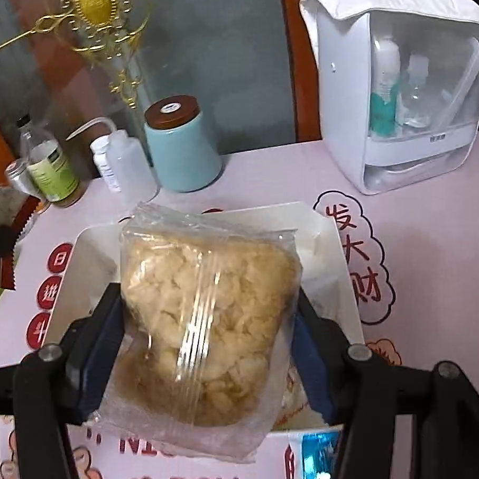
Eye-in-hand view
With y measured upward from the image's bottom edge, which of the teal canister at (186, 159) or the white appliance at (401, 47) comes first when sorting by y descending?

the white appliance

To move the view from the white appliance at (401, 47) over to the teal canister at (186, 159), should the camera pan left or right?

left

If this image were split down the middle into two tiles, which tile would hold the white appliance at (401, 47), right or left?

right

